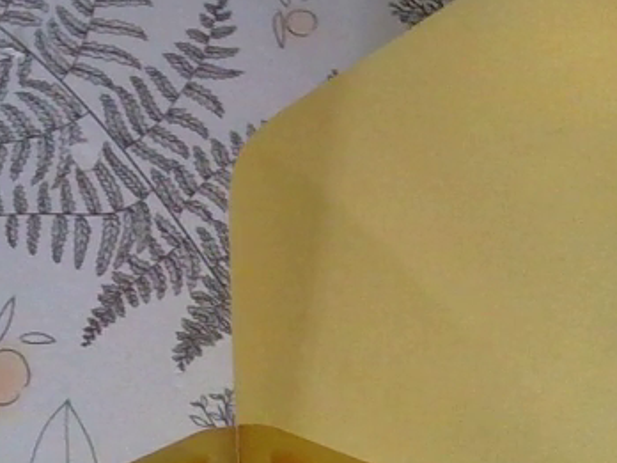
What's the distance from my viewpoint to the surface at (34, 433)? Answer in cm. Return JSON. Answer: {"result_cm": 12.6}
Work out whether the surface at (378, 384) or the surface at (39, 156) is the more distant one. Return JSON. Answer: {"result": "surface at (39, 156)"}
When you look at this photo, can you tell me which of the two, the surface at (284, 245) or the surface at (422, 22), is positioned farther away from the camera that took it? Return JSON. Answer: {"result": "surface at (422, 22)"}
